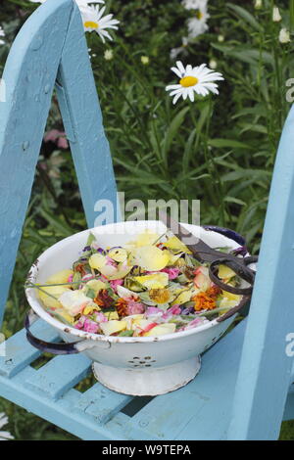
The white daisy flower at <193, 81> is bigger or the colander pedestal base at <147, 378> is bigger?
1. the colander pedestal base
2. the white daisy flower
1.
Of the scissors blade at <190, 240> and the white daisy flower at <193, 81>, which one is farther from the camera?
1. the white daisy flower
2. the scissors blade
1.
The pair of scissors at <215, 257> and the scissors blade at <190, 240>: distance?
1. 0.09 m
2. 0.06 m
2.
